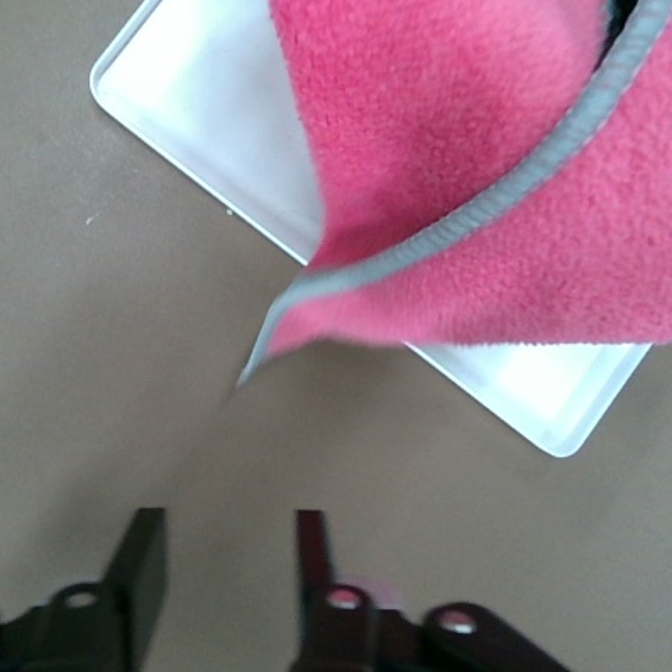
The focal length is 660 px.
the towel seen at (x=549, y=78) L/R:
right
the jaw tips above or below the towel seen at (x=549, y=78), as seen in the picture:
below
